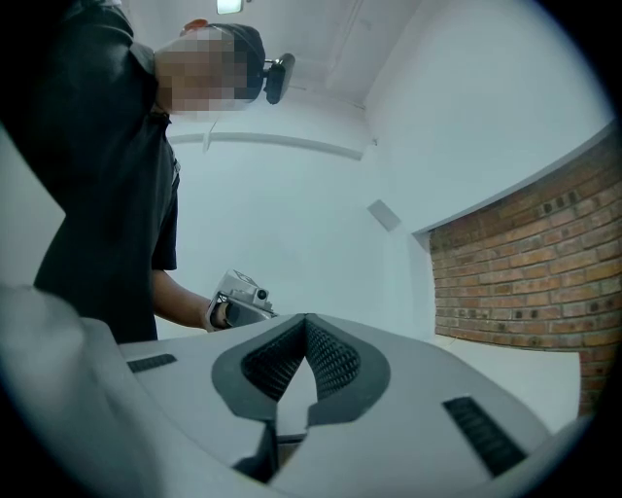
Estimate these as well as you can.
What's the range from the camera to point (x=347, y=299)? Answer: 0.810 m
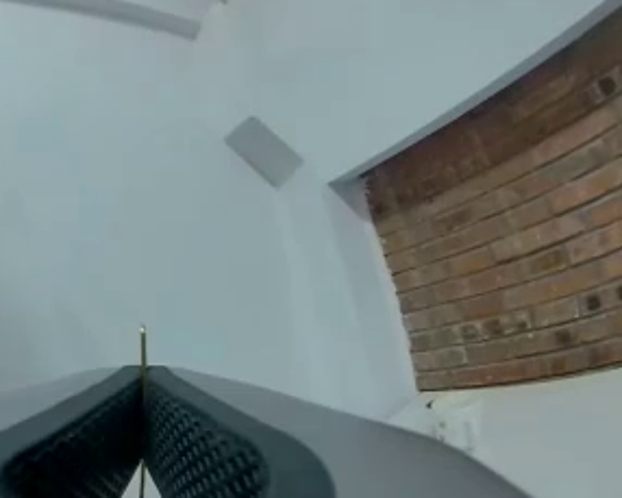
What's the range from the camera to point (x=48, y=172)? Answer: 0.556 m
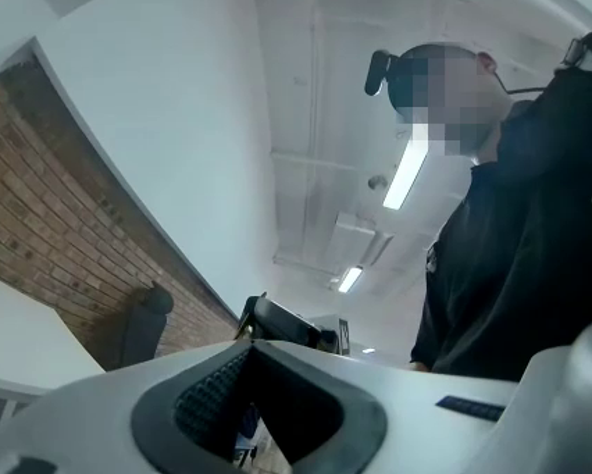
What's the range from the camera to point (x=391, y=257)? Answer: 3.603 m
